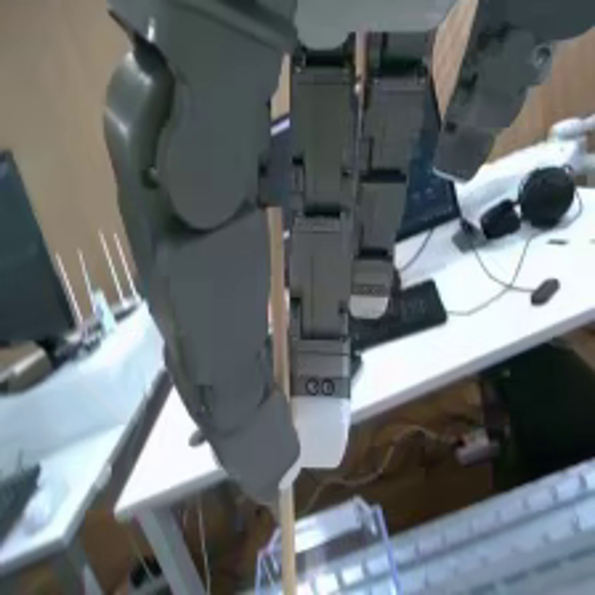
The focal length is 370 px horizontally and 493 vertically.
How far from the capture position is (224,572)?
54.37 inches

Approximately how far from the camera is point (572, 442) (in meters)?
0.759

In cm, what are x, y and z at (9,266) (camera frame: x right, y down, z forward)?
(-69.3, -5.2, 85.6)

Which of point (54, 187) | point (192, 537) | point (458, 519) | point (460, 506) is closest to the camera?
point (458, 519)

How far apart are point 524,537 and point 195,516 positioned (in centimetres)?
162.8

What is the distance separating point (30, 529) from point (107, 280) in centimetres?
228.5

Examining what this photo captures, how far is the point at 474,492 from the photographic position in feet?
4.198

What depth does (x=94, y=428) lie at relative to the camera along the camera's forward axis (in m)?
0.945

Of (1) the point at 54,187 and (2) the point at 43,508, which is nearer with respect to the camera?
(2) the point at 43,508

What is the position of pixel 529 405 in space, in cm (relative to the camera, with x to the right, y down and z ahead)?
(54.7, 19.7, 86.4)

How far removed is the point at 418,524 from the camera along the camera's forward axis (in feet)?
4.157

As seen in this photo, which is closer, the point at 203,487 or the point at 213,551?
the point at 203,487

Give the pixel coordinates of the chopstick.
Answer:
(288,537)

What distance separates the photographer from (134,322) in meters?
1.089

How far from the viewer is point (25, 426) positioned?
93.0 centimetres

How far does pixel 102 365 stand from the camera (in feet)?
2.989

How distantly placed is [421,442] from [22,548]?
1349 millimetres

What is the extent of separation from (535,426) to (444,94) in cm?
194.4
